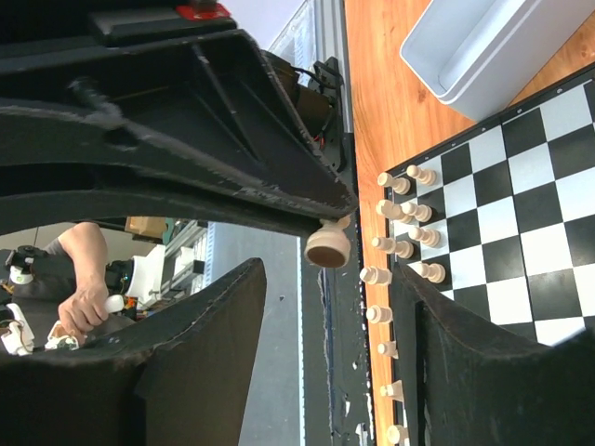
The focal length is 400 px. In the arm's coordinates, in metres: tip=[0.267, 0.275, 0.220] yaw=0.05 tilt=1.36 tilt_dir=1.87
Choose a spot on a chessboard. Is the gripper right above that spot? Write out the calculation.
Chessboard: pixel (518, 186)
Where the gripper would land: (327, 269)
Error right in the image ~ -0.007 m (measured parallel to the ground, though from here the point appears right of the landing spot)
Error up in the image ~ 0.097 m
Image right, in the arm's axes = (cos(yaw), sin(yaw)) = (cos(0.05), sin(0.05)) = (0.999, 0.050)
Image up, in the arm's axes = (-sin(yaw), cos(yaw)) = (-0.050, 0.999)
Move = error right * image right + error up * image up = -0.007 * (0.999, 0.050) + 0.097 * (-0.050, 0.999) = (-0.012, 0.097) m
Goal = tip + move = (0.267, 0.275) + (-0.012, 0.097) = (0.255, 0.372) m
Distance to move = sqrt((-0.012)**2 + 0.097**2) = 0.098 m
Lined up (within 0.02 m)? 0.098 >= 0.02, so no
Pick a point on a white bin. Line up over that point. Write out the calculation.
White bin: pixel (463, 50)
Where the gripper would land: (327, 269)
Error right in the image ~ -0.042 m (measured parallel to the ground, though from here the point appears right of the landing spot)
Error up in the image ~ 0.264 m
Image right, in the arm's axes = (cos(yaw), sin(yaw)) = (cos(0.05), sin(0.05)) = (0.999, 0.050)
Image up, in the arm's axes = (-sin(yaw), cos(yaw)) = (-0.050, 0.999)
Move = error right * image right + error up * image up = -0.042 * (0.999, 0.050) + 0.264 * (-0.050, 0.999) = (-0.055, 0.262) m
Goal = tip + move = (0.267, 0.275) + (-0.055, 0.262) = (0.212, 0.537) m
Distance to move = sqrt((-0.055)**2 + 0.262**2) = 0.268 m
Lined up to begin with (within 0.02 m)? 0.268 >= 0.02, so no
